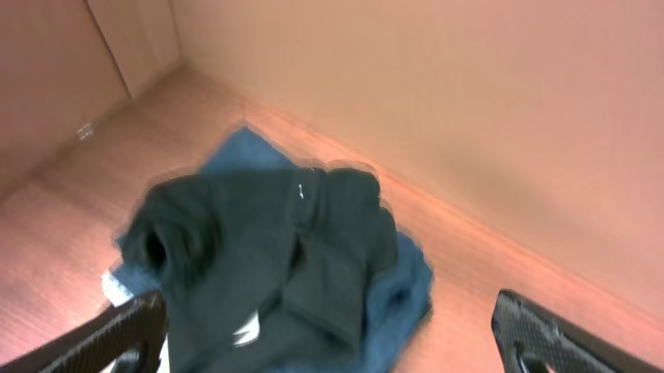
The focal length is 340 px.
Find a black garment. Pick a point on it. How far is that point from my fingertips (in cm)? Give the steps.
Where the fingertips would meet: pixel (329, 305), depth ≈ 9.5 cm
Black garment: pixel (268, 241), depth ≈ 29.6 cm
Forward = object depth - fingertip depth = 29.6 - 9.5 = 20.1 cm
Right of the fingertips ≈ -5.6 cm
Down from the fingertips ≈ 1.5 cm
Straight-line distance = √(forward² + right² + down²) = √(20.1² + (-5.6)² + 1.5²) = 20.9 cm
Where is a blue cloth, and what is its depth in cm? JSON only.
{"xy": [397, 306], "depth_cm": 33.2}
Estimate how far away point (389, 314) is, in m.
0.324
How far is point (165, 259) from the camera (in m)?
0.285
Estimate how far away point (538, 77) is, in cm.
30.1
